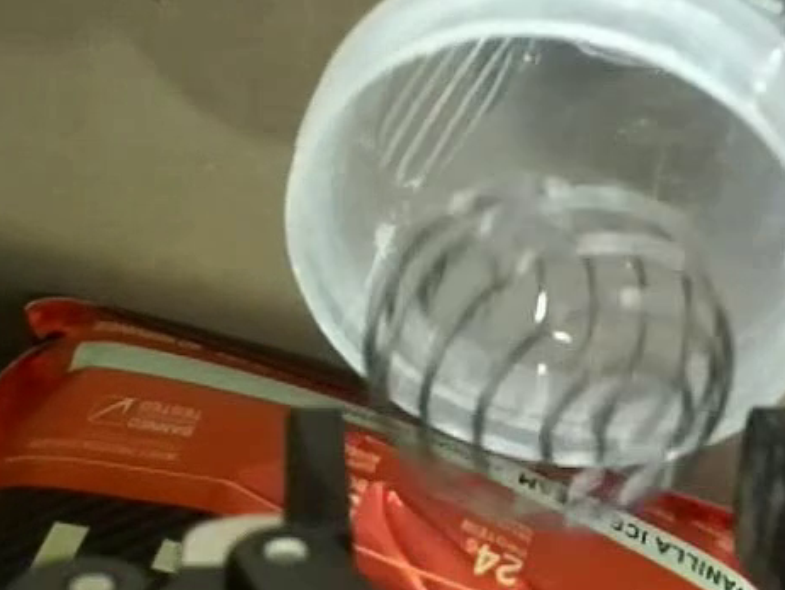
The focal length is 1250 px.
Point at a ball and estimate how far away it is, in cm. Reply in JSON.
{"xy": [537, 339], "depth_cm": 22.7}
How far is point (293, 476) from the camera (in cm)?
14.6
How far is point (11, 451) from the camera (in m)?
0.39
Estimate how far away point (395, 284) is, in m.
0.23
